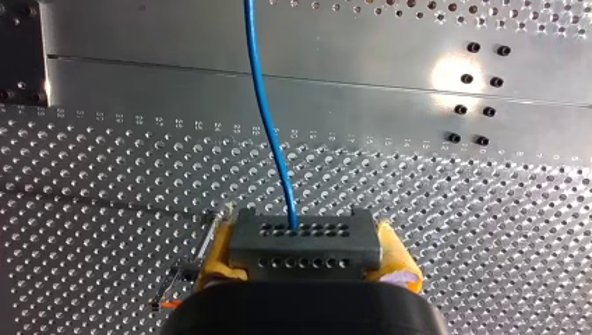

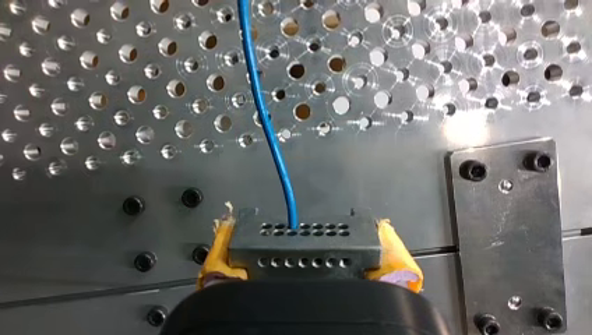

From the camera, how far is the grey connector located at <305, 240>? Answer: Roughly 114 millimetres
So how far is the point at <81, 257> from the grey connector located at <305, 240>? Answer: Roughly 162 millimetres
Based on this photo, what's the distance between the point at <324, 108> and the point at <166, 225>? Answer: Roughly 101 millimetres
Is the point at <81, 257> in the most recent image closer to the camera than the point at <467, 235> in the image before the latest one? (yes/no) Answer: Yes
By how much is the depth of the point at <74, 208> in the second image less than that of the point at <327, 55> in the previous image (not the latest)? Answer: 195 millimetres
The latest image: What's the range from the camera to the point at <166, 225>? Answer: Roughly 219 millimetres
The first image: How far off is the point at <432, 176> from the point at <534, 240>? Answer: Roughly 144 millimetres
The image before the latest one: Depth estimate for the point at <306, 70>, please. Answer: Roughly 419 millimetres
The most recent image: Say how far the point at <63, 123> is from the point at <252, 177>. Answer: Roughly 99 millimetres
